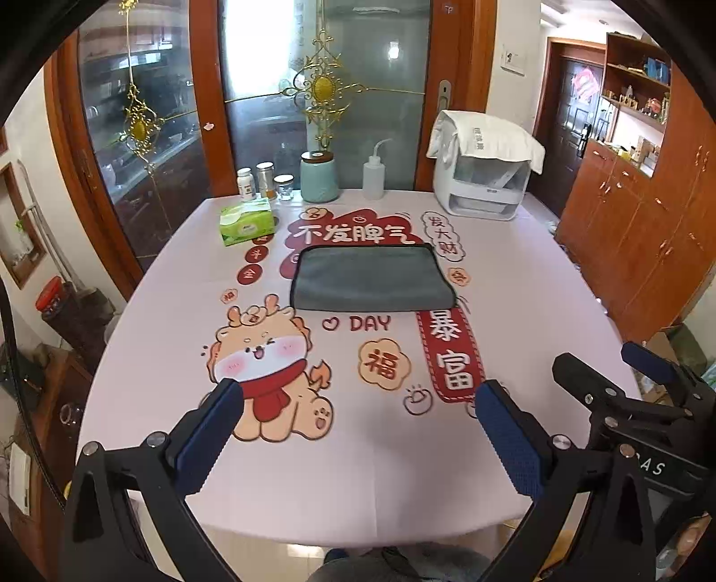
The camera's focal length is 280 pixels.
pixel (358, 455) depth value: 318 millimetres.
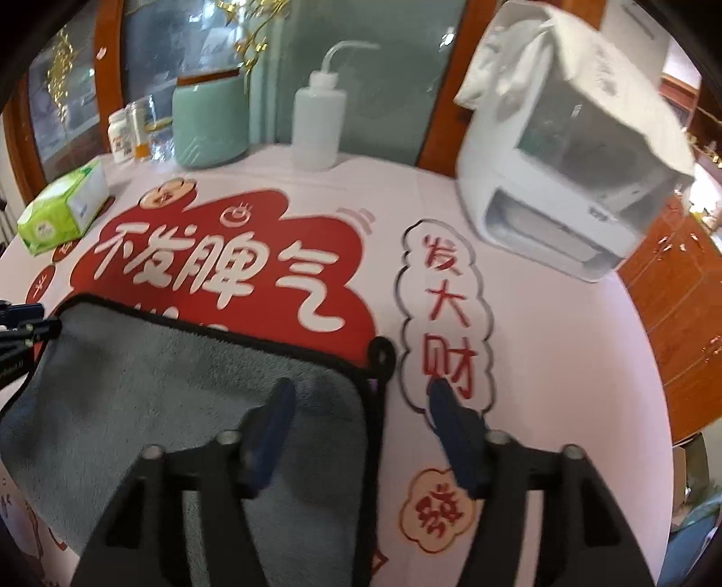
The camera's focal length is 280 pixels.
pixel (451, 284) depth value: 235 millimetres.
